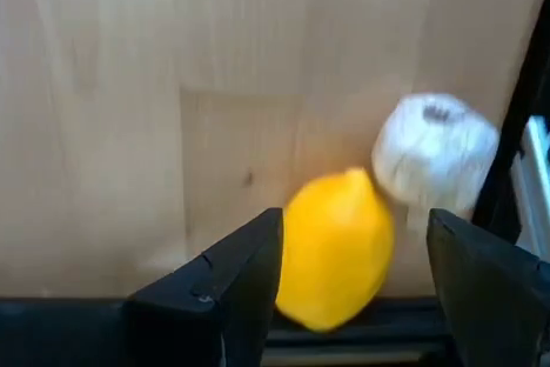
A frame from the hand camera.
[request] Someone wants to drag the lemon at (336, 251) to the garlic bulb at (434, 161). Do they drag it right or left in the picture?
[reply] Right
[request] With the garlic bulb at (434, 161) as the fixed target, is the lemon at (336, 251) moved down or up in the image?
[reply] Up
[request] Does moving the gripper forward 7 centimeters result in the fingertips passing the garlic bulb at (434, 161)?
[reply] Yes
